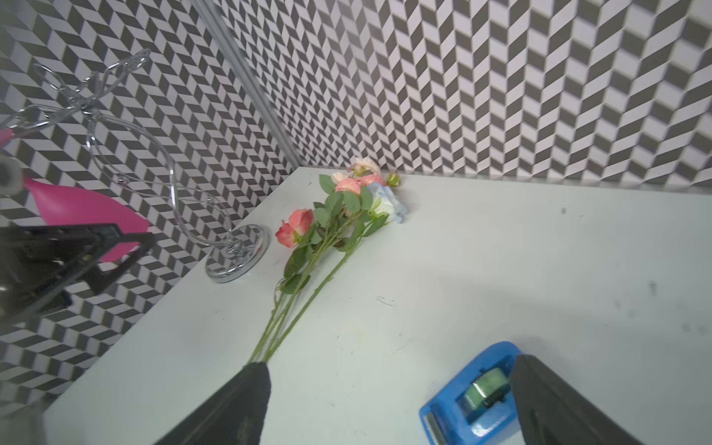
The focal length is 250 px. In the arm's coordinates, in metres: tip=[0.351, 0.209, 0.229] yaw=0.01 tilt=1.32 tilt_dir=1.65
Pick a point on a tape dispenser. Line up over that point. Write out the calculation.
Tape dispenser: pixel (462, 400)
Spot straight below the gripper: below the image
Error right in the image ≈ 0.038 m
Error up in the image ≈ 0.036 m
Image right, in the arm's axes = (cos(yaw), sin(yaw)) = (cos(0.01), sin(0.01)) = (1.000, 0.010)
Image up, in the arm's axes = (-sin(yaw), cos(yaw)) = (-0.010, 1.000)
Move = error right × image right + error up × image up = 0.038 × (1.000, 0.010) + 0.036 × (-0.010, 1.000) = (0.038, 0.036) m
Goal = tip + move = (0.351, 0.209) + (0.038, 0.036) = (0.389, 0.245) m
Distance to move = √(0.038² + 0.036²) = 0.052 m
Lined up before moving (within 0.02 m)? 0.052 ≥ 0.02, so no
